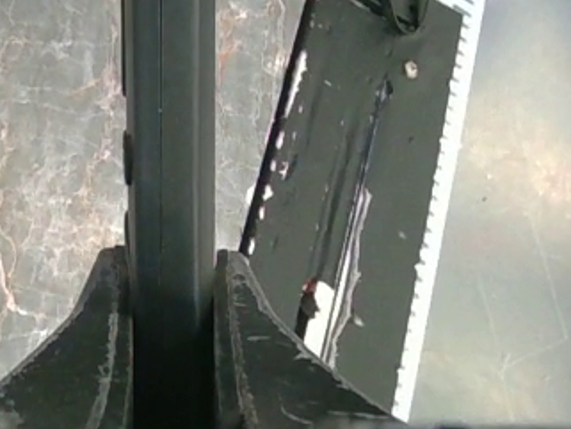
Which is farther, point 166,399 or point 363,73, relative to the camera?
point 363,73

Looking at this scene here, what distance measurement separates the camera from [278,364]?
9.0 centimetres

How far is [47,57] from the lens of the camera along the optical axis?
0.389m

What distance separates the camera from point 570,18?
2.003 ft

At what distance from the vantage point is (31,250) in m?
0.371

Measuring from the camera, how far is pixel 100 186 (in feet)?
1.295

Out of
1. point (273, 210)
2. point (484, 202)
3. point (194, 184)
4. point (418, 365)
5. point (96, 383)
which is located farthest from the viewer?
point (484, 202)

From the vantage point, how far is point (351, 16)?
0.499 meters

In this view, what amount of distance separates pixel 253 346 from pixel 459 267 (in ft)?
1.410

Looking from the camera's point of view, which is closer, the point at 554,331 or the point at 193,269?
the point at 193,269

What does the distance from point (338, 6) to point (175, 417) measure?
0.426 m

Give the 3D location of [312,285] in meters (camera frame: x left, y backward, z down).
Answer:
(-0.014, -0.452, 0.040)

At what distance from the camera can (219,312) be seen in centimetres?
10.8

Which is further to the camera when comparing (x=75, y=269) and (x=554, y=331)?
(x=554, y=331)

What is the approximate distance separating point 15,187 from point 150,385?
313mm

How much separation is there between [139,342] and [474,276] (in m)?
0.442

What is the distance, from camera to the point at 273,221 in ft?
1.460

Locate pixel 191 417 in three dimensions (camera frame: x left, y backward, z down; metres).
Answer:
(0.009, -0.073, 0.019)

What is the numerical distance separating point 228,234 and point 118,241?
6.5cm

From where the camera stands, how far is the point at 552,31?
0.597 metres

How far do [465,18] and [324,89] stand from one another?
13.8 centimetres

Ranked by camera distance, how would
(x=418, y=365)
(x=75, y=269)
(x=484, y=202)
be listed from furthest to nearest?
(x=484, y=202) > (x=418, y=365) > (x=75, y=269)

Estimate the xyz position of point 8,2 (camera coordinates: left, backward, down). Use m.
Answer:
(0.145, -0.382, -0.111)
